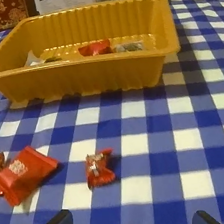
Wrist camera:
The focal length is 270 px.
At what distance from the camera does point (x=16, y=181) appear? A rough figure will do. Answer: About 0.24 meters.
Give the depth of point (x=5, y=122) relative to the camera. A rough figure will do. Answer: About 0.36 meters.
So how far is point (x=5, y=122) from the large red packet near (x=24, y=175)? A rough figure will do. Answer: About 0.13 meters.
